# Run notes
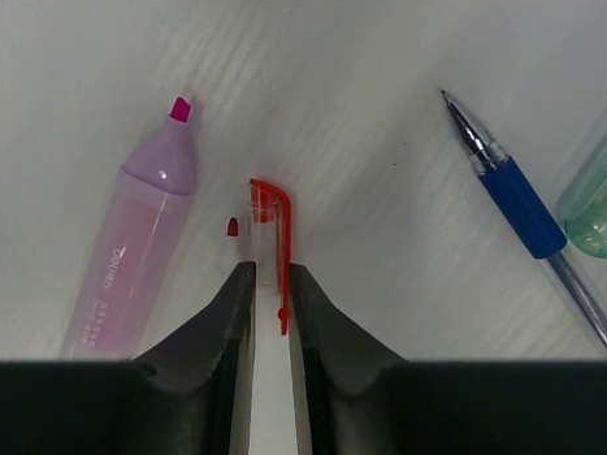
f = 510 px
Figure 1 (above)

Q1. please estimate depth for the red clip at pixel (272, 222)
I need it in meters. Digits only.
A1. 0.156

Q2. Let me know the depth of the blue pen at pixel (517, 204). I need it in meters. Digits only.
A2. 0.142

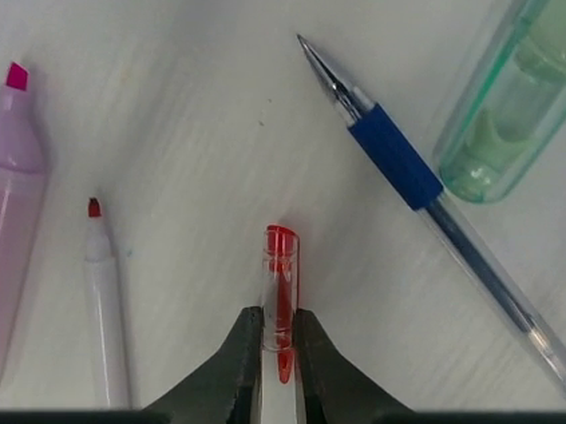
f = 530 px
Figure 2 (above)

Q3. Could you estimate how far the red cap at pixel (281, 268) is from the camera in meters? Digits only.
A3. 0.147

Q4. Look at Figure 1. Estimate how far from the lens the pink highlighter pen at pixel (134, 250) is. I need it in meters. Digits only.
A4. 0.154

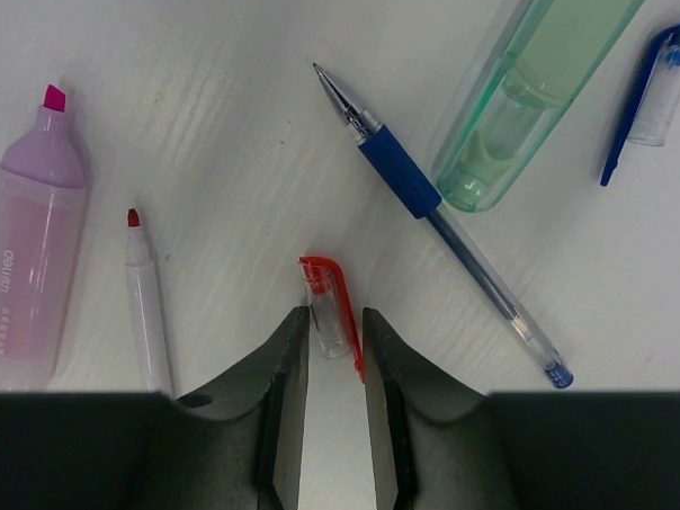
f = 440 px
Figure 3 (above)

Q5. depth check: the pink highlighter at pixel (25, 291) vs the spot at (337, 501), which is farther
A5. spot at (337, 501)

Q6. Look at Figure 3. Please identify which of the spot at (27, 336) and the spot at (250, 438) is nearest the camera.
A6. spot at (250, 438)

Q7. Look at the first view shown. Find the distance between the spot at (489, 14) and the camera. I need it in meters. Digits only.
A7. 0.135

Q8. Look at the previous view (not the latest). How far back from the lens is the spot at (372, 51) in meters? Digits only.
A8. 0.139

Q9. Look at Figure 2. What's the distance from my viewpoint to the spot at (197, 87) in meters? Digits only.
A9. 0.142

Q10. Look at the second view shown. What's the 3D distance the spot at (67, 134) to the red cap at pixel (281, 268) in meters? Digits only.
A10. 0.069

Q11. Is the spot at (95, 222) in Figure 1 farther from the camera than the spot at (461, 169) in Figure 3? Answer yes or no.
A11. Yes

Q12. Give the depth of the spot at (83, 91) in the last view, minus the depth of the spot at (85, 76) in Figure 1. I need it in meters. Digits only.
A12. -0.022

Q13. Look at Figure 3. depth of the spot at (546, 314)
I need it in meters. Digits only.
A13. 0.154

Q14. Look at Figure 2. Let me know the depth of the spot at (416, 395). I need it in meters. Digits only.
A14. 0.156

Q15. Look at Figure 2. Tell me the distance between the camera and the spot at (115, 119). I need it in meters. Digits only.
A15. 0.144

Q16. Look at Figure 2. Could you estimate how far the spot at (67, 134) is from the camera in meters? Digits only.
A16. 0.145

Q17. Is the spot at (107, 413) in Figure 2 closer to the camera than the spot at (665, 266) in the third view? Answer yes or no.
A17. Yes

